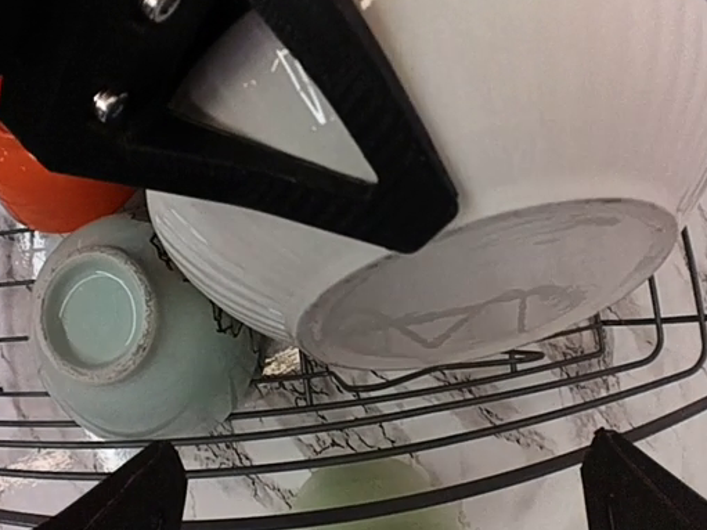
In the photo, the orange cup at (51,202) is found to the left of the gripper.
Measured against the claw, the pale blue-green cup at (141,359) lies left.
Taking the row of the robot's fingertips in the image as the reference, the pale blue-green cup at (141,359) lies above it.
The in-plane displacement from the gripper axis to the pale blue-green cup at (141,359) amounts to 9cm to the left and 3cm down.
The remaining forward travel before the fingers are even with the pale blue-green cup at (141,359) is 6cm.
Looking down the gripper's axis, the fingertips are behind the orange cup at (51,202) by 12cm.
